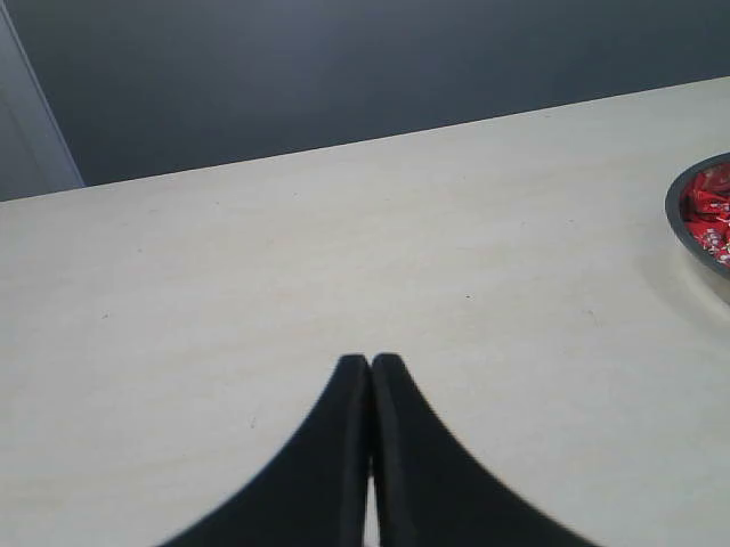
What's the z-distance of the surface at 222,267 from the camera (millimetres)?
504 millimetres
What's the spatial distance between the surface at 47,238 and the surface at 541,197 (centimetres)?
49.7 centimetres
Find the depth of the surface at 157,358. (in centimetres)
41.2 centimetres
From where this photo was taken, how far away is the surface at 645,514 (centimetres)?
27.6 centimetres
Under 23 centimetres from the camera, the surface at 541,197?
nope
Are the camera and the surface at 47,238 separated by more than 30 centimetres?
yep
